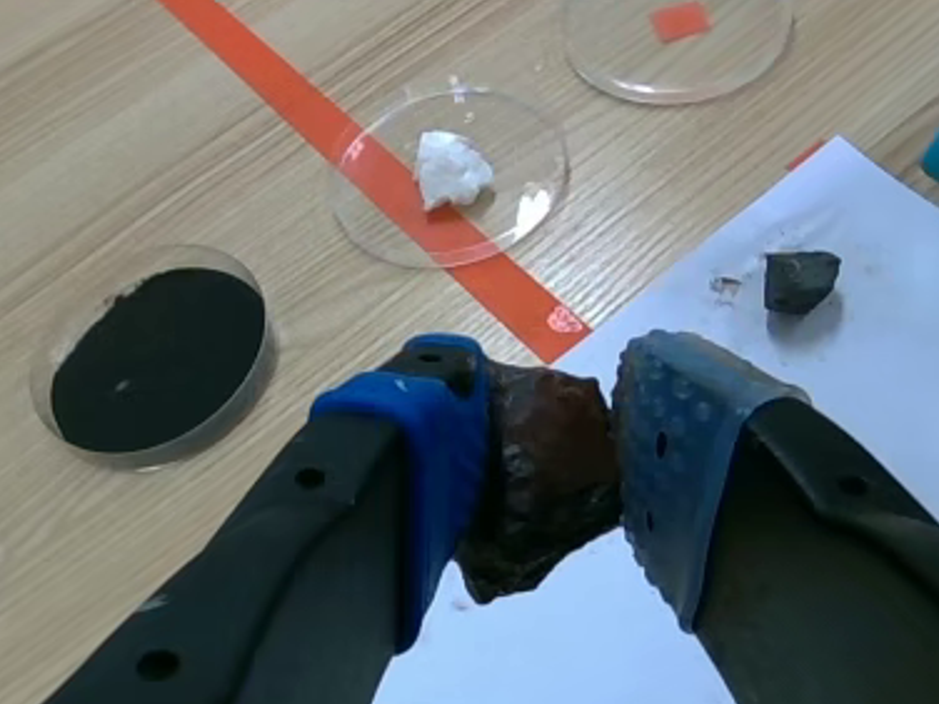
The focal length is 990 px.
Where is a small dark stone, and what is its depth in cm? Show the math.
Position in the image: (800, 280)
Endpoints: (765, 283), (835, 283)
Span in the image = 835 - 765 = 70 px
Actual span ~ 2.1 cm
Depth = focal length * actual span / span in the image = 990 * 2.1 / 70 = 29.7 cm
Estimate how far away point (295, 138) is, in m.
0.41
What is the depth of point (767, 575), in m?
0.11
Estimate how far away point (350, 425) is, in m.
0.11
